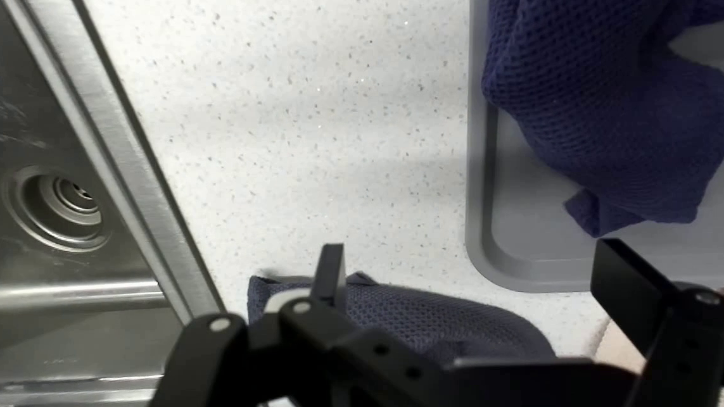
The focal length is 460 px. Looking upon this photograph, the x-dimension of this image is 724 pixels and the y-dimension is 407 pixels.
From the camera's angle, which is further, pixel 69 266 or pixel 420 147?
pixel 69 266

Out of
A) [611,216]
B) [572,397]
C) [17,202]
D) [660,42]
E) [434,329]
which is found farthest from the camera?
[17,202]

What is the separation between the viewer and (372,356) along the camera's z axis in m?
0.09

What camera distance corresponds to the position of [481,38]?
0.831 ft

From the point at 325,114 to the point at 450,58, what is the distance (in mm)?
85

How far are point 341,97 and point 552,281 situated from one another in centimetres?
21.0

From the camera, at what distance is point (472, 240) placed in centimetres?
33.0

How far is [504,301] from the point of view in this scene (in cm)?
38.1

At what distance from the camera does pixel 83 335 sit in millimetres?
551

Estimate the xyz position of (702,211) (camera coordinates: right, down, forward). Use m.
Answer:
(0.237, 0.006, 0.313)

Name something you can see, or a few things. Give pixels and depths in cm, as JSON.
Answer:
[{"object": "slate cloth", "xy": [441, 311], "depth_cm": 36.0}]

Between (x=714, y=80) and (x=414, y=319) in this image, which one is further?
(x=414, y=319)

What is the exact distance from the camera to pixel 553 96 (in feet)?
0.69

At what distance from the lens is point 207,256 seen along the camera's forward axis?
37.8 centimetres

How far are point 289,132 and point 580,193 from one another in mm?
202

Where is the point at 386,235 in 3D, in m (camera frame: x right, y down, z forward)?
(0.019, 0.024, 0.352)

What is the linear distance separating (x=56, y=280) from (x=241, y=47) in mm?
470

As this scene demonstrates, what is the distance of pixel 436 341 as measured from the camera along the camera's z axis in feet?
1.13
